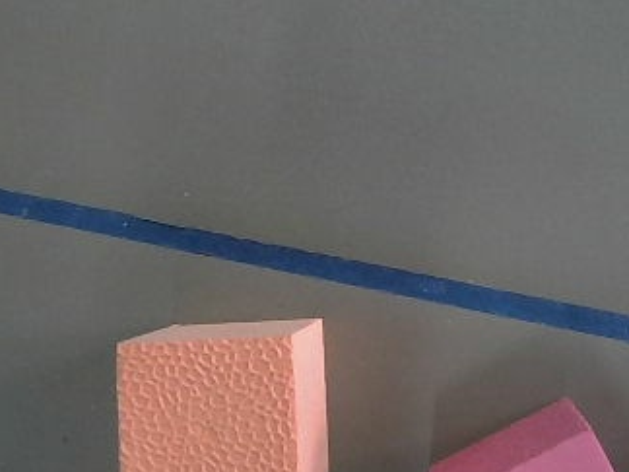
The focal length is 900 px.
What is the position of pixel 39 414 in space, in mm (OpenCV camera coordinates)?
(-109, 71, 374)

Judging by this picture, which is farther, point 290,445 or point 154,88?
point 154,88

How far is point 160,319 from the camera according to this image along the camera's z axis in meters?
0.366

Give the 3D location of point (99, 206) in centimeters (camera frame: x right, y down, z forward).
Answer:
(-8.6, -1.2, 37.0)

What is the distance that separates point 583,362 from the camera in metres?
0.340

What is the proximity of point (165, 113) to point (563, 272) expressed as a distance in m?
0.170

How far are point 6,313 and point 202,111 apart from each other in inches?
4.47

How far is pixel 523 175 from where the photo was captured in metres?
0.343

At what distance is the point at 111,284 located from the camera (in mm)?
369

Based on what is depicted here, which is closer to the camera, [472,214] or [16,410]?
[472,214]

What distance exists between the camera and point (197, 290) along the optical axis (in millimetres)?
364

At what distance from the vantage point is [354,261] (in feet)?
1.160

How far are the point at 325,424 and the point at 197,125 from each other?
0.420 feet

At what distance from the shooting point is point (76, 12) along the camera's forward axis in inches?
14.63

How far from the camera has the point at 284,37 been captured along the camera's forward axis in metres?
0.358

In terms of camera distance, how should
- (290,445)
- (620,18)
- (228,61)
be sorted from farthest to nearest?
1. (228,61)
2. (620,18)
3. (290,445)

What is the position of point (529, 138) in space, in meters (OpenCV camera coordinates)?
(0.084, -0.038, 0.343)

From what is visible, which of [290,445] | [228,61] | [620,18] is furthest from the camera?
[228,61]

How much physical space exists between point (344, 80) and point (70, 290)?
0.138 metres

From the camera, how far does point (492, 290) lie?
0.345 m

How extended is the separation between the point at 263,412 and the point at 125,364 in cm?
4.8

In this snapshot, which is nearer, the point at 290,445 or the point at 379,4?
the point at 290,445

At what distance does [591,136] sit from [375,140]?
84 millimetres
